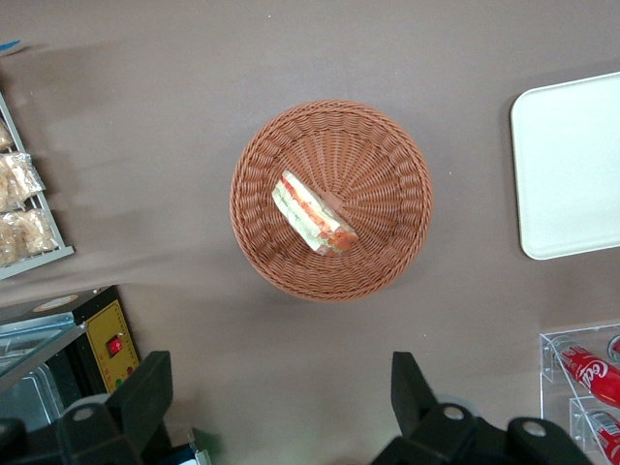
Where in the image can you see any basket? Format: JSON Answer: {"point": [388, 145]}
How far off is the spot at pixel (538, 315) from the spot at pixel (407, 56) (inches)? Round it. Format: JSON Answer: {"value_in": 19}
